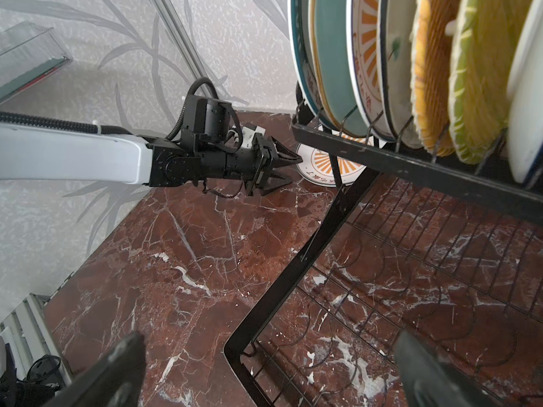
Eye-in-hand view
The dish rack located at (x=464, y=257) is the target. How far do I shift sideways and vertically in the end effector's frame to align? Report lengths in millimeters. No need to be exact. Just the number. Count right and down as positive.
+272, +133
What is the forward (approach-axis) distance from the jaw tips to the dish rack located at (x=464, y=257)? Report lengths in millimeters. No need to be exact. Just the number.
209
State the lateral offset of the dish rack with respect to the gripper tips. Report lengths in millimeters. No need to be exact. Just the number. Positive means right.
+272
